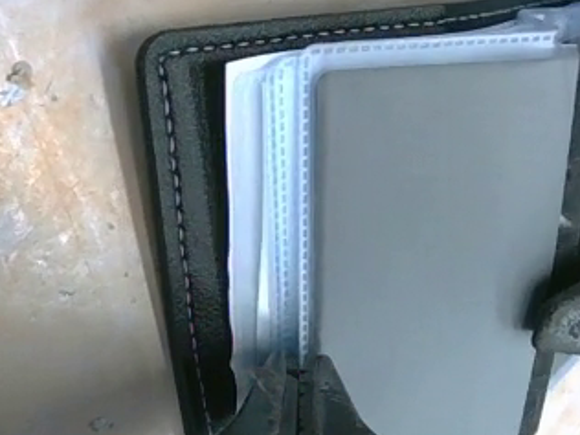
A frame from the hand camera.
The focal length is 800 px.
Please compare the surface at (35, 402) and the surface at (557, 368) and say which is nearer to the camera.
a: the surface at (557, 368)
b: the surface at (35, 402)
b
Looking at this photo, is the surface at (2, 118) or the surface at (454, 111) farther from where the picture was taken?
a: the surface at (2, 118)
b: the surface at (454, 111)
b
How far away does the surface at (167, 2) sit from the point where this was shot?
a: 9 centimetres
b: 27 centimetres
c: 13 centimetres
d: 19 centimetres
c
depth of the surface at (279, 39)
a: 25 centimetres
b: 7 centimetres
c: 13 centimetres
c
